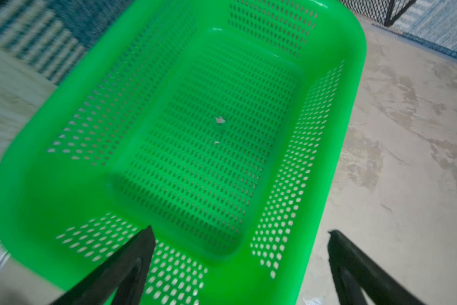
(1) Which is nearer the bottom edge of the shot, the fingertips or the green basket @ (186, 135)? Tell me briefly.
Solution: The fingertips are closer to the bottom edge than the green basket @ (186, 135).
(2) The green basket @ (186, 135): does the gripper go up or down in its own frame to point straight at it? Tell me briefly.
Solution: Shift down.
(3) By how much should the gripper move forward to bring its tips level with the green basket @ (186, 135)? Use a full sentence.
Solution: The axial distance from the jaws to the green basket @ (186, 135) is 169mm.
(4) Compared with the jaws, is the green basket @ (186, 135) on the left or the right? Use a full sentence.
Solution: Relative to the gripper, the green basket @ (186, 135) is on the left.
